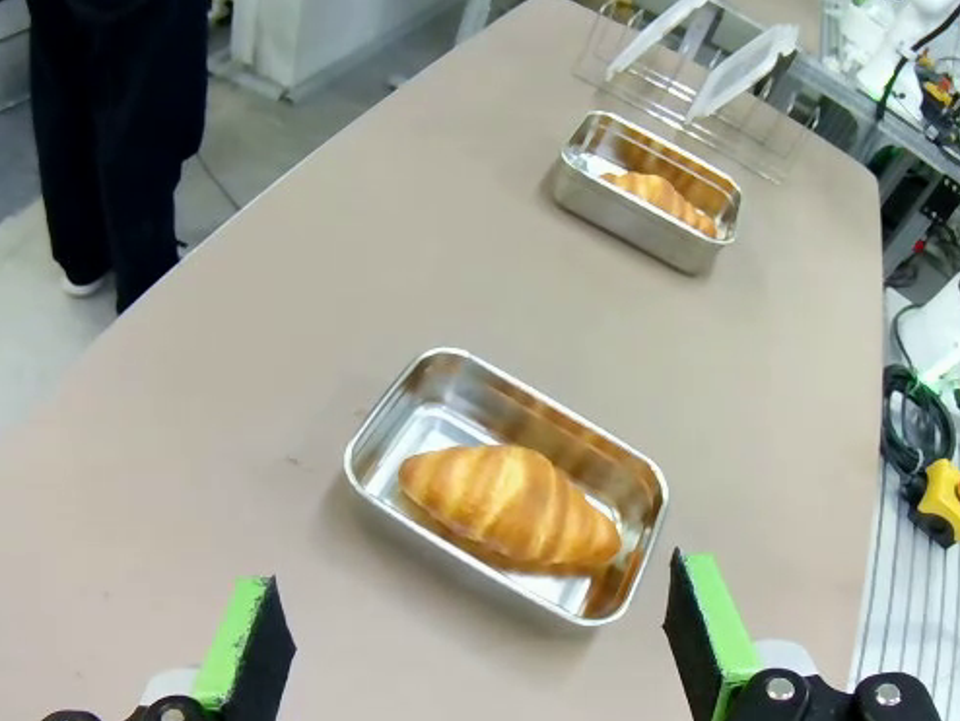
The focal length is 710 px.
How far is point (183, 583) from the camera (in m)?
0.381
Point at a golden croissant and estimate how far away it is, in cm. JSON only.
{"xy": [496, 496], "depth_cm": 42.2}
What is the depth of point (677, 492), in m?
0.507
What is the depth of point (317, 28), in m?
2.129
